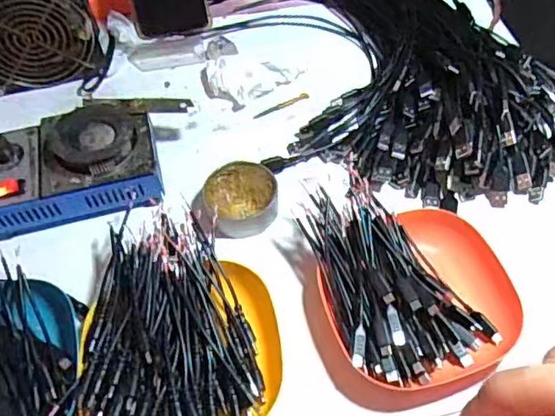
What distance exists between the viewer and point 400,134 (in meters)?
0.525

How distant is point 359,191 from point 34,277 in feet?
0.858

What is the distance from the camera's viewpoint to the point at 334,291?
0.434 meters

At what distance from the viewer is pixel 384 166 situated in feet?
1.702

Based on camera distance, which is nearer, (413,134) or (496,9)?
(413,134)

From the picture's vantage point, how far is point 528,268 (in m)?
0.486

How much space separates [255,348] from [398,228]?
0.144 meters

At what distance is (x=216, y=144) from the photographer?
1.861 ft

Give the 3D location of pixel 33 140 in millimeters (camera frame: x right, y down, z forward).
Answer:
(-216, -60, 532)

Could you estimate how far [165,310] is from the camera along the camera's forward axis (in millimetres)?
427

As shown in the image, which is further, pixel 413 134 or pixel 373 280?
pixel 413 134

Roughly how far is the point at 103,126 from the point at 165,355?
8.66 inches

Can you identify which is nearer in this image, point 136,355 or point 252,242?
point 136,355

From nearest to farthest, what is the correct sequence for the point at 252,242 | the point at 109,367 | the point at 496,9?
the point at 109,367 < the point at 252,242 < the point at 496,9

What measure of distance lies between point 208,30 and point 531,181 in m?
0.380

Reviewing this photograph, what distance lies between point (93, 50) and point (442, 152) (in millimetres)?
369

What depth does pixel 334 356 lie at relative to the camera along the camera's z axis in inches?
16.99

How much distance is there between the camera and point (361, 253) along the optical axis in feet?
1.437

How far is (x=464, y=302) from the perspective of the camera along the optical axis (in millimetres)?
435

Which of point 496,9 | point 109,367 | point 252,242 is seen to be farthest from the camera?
point 496,9

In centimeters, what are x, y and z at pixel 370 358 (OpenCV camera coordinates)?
(6.4, 10.4, 40.0)

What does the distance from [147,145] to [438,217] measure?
10.18 inches

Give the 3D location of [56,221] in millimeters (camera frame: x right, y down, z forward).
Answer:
(-187, 12, 508)
